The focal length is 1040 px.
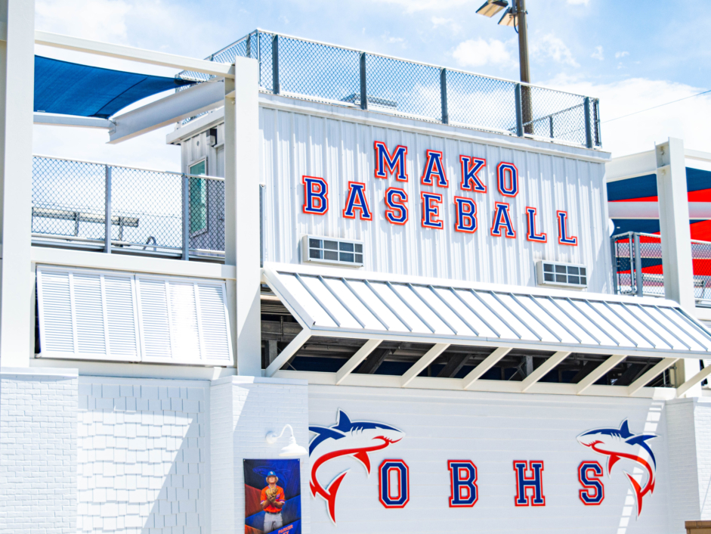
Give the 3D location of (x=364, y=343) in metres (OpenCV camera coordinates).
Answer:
(0.16, 1.35, 18.46)

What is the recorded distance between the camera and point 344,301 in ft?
55.7

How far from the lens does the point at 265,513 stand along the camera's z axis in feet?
51.9

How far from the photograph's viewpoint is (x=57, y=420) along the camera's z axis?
14.6m

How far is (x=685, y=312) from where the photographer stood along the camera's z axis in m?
21.5

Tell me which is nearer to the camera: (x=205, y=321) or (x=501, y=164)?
(x=205, y=321)

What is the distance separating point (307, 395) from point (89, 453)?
12.1 feet

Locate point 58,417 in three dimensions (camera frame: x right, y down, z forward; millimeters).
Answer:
(-4182, 2113, 14640)

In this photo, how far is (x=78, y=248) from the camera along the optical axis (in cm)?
1653

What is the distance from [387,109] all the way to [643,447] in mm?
8395

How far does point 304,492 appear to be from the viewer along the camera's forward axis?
16.4 meters

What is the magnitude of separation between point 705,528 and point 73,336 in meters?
10.0

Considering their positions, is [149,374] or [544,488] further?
[544,488]

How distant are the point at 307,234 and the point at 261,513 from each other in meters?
5.24

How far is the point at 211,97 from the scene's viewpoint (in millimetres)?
18344

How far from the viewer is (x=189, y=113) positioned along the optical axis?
61.5ft

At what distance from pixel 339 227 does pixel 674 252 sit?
7969 millimetres

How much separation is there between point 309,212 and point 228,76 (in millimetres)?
2805

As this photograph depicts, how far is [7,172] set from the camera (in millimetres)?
15351

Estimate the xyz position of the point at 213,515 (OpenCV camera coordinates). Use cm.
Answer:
(-218, 381, 1592)

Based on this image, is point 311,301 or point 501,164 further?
point 501,164
